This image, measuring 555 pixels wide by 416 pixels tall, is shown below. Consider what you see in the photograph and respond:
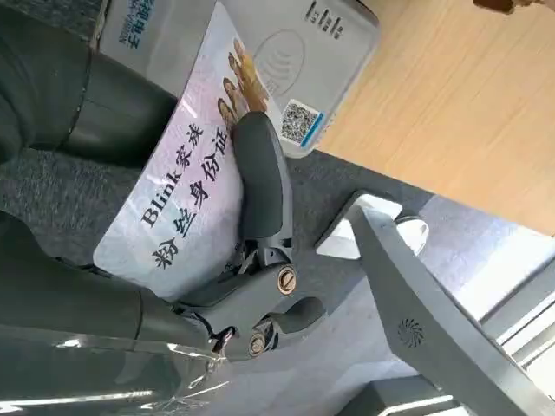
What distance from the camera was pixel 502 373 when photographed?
107.6 centimetres

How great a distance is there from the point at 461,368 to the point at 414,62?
1071mm

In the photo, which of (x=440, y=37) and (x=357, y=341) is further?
(x=357, y=341)

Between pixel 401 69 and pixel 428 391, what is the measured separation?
12.235ft

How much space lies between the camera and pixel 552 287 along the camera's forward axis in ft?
9.638

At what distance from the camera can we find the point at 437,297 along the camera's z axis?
1281 mm

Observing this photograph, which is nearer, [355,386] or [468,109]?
[468,109]

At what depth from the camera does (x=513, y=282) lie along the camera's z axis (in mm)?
2899

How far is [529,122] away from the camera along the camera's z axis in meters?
0.345

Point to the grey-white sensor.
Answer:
[298, 43]

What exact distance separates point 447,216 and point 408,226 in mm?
278

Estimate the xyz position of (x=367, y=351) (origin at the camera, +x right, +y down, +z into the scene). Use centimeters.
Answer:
(60.9, 98.3, 258.2)

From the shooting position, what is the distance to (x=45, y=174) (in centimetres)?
92.9

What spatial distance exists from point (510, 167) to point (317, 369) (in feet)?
7.612

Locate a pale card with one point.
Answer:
(186, 200)

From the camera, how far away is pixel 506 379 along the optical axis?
1049 mm

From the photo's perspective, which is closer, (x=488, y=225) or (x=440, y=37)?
(x=440, y=37)

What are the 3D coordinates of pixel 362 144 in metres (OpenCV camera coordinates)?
(0.061, -0.047, 0.278)

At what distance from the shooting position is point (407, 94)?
267 mm
